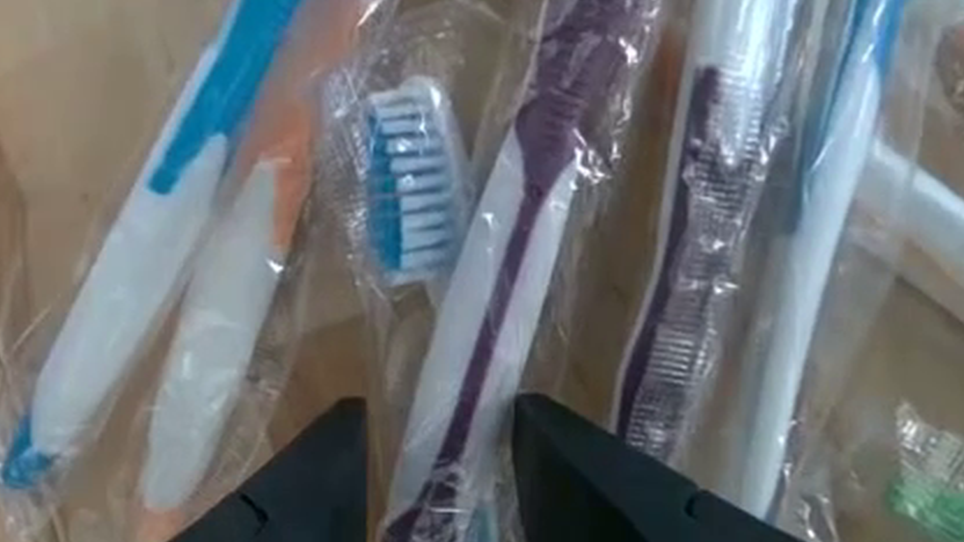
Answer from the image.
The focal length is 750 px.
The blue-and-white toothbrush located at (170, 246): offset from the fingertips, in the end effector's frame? Left: 42 mm; up: 23 mm; forward: 13 mm.
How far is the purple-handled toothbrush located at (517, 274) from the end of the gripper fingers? Around 24 mm.
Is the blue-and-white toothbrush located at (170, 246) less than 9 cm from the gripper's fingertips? Yes.
